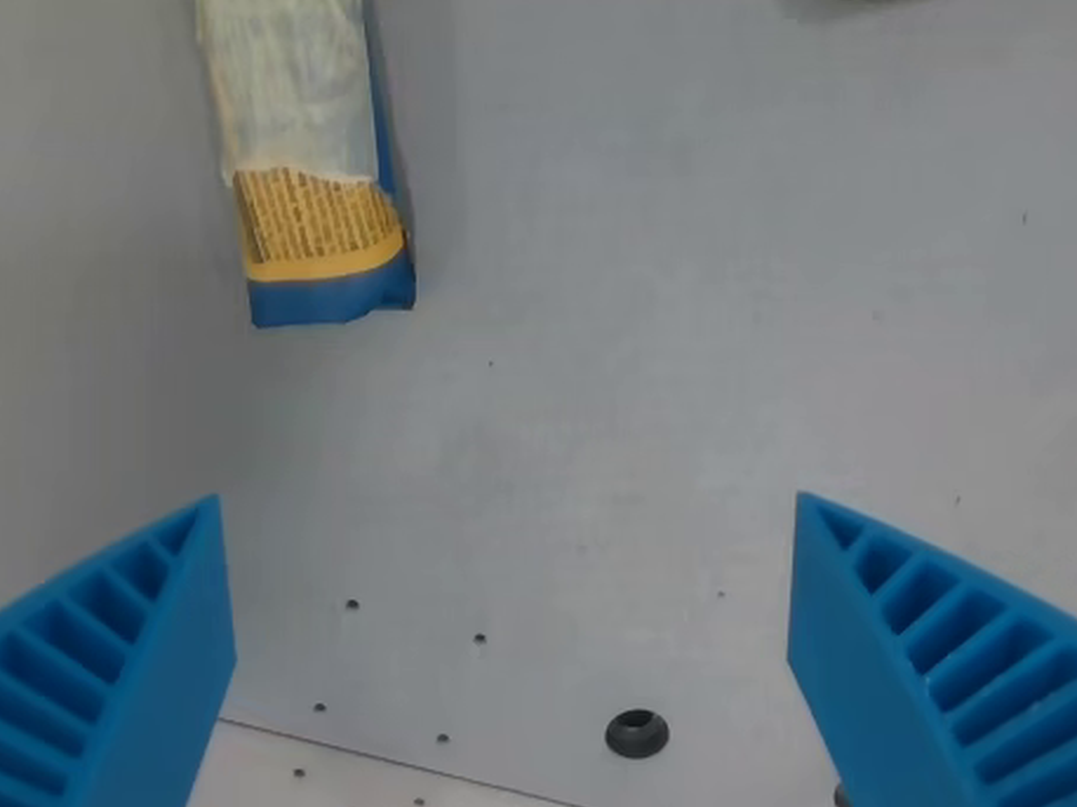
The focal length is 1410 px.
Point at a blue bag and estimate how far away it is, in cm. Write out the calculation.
Pixel: (304, 118)
Edges: (218, 141), (388, 111)
Size in pixels = √((388 - 218)² + (141 - 111)²) = 173 px
True size ≈ 3.6 cm
Distance = focal length × true size / size in pixels = 1410 × 3.6 / 173 = 29.3 cm
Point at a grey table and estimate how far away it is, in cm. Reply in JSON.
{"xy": [687, 368], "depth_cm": 34.7}
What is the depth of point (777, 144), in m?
0.319
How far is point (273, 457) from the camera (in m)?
0.360
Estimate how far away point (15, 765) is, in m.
0.110
